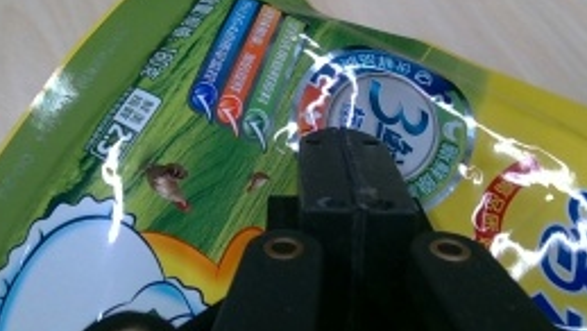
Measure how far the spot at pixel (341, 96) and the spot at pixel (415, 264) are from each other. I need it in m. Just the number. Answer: 0.065
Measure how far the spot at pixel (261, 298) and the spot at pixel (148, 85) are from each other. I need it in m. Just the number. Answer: 0.082
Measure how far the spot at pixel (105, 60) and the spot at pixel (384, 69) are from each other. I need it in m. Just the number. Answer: 0.075
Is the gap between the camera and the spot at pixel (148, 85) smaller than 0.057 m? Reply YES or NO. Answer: NO
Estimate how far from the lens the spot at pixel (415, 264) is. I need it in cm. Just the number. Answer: 7.0
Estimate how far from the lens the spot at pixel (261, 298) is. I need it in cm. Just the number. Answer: 6.2
